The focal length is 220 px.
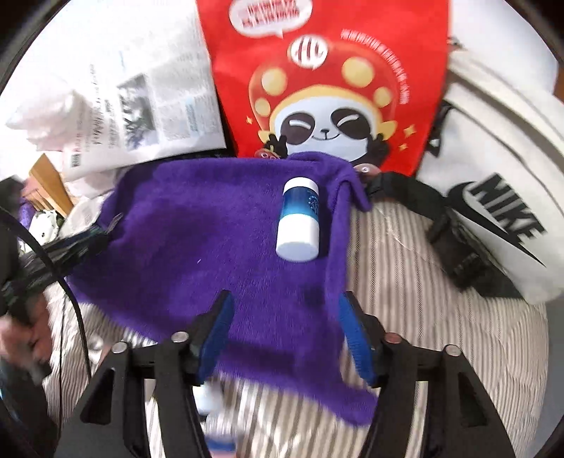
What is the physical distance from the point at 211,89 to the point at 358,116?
0.16 meters

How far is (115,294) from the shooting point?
0.623 feet

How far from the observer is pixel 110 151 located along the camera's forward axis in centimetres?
21.5

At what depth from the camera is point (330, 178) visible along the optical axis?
21.2 centimetres

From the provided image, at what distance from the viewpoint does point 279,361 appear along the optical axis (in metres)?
0.15

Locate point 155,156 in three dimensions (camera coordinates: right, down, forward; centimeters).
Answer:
(-18.1, -11.4, 24.3)

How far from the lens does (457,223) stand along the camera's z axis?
158 millimetres

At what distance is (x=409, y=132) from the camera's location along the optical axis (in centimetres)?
18.0

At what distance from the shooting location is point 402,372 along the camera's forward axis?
0.05 m

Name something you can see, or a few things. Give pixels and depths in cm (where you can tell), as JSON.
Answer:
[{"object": "black logo", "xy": [500, 197]}, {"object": "purple fleece towel", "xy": [211, 225], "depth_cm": 22.9}, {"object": "panda", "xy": [327, 81], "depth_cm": 15.9}]

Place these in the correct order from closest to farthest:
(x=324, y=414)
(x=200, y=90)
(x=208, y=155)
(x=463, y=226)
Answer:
1. (x=324, y=414)
2. (x=463, y=226)
3. (x=200, y=90)
4. (x=208, y=155)

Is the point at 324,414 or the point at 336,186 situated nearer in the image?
the point at 324,414

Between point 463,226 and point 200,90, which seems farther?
point 200,90

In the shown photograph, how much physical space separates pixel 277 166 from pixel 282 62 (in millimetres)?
115

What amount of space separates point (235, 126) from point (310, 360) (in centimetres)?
24.5

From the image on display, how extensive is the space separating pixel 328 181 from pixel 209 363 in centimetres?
19.4

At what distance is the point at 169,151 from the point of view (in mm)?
240

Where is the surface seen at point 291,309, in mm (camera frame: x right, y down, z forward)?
(4, 57, 172)
